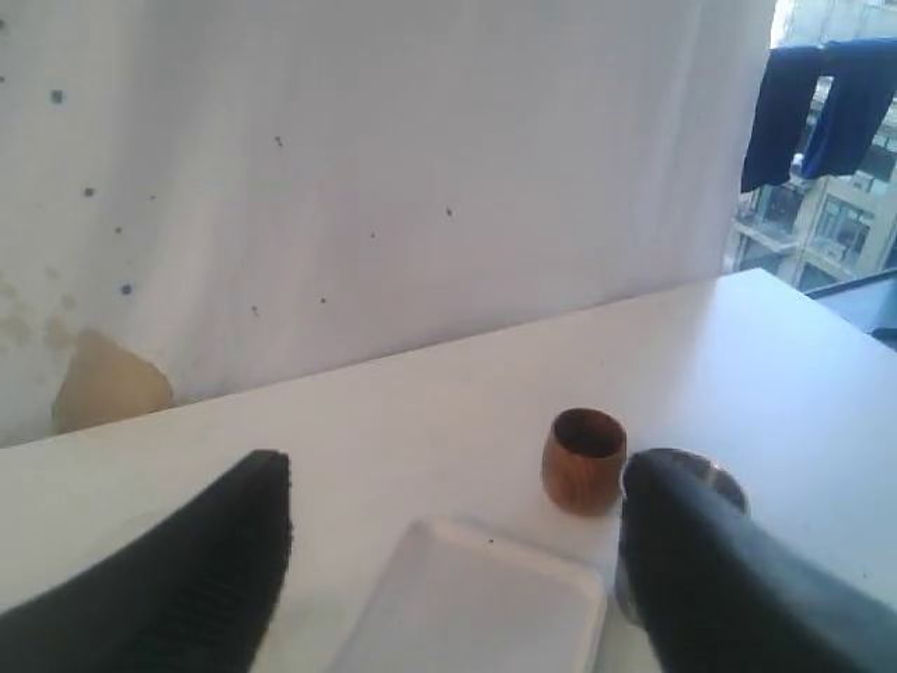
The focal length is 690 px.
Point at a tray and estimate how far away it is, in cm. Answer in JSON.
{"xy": [478, 609], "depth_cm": 54.4}
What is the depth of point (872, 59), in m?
1.517
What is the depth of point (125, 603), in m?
0.071
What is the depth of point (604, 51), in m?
0.725
